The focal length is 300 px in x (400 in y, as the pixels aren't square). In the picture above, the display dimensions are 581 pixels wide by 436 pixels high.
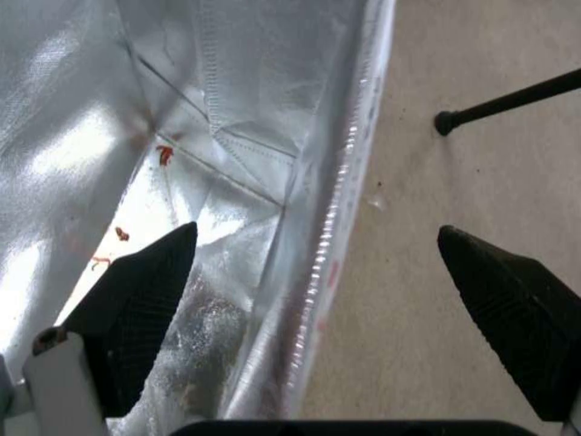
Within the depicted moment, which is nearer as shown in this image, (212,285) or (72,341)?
(72,341)

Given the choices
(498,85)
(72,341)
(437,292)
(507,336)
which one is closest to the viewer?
(72,341)

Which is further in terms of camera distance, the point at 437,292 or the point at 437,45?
the point at 437,45

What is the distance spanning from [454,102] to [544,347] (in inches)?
18.02

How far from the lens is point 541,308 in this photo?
73 millimetres

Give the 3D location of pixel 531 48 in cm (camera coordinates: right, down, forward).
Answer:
(43.9, -23.4, 52.5)

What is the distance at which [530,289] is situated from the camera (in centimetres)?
7.7

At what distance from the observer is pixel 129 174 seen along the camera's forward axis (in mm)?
344

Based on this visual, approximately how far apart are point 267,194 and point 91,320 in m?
0.298

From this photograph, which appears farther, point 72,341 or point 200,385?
point 200,385

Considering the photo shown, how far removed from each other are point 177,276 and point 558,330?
106mm

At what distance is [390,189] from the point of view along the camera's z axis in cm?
39.3

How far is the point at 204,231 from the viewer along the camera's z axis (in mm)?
340

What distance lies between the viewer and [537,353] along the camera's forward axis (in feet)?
0.244

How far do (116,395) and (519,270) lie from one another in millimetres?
109

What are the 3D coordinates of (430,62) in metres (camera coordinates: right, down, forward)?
(0.229, -0.193, 0.473)

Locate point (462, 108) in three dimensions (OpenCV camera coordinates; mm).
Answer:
(270, -131, 454)

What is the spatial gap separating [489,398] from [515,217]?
193mm

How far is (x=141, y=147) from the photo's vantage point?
1.167 feet

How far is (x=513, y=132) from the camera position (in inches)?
18.11

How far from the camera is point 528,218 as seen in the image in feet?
1.357

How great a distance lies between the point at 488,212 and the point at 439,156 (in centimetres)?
8.7

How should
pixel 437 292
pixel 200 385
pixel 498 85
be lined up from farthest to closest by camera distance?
1. pixel 498 85
2. pixel 437 292
3. pixel 200 385
